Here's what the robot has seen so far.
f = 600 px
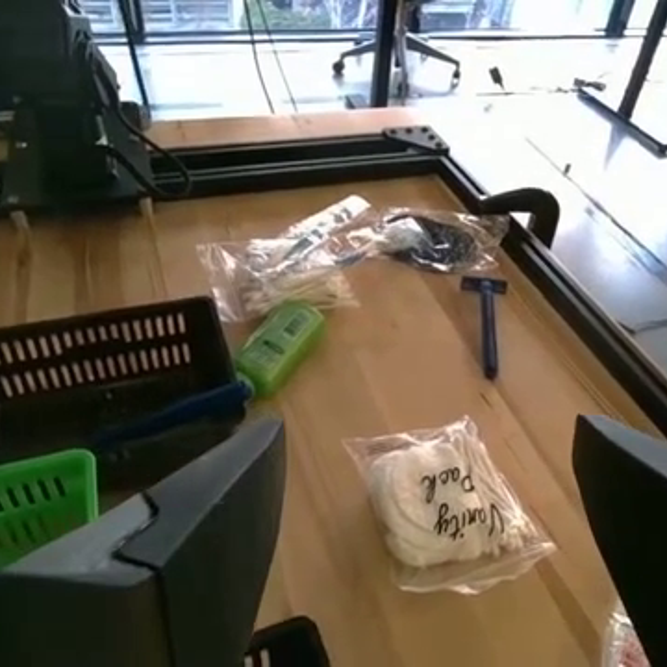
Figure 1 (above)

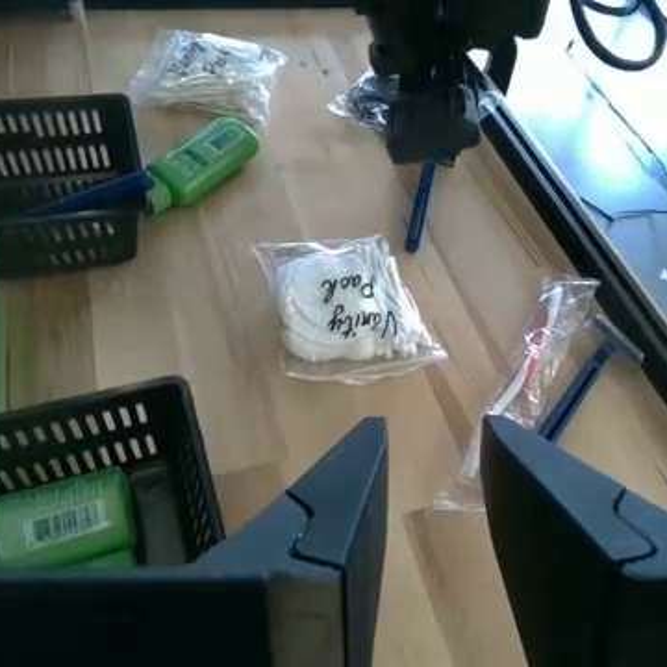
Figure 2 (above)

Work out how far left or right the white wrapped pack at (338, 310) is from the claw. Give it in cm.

3.9 left

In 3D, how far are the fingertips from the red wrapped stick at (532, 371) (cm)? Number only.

26.6

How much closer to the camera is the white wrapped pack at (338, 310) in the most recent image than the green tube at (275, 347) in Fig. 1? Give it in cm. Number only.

7.0

